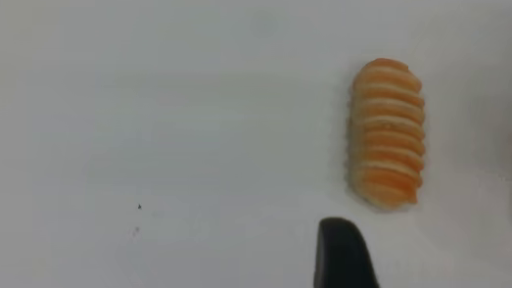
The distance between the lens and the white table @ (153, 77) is 58 centimeters.
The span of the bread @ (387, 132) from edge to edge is 7 centimeters.
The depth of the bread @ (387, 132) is 52 centimeters.
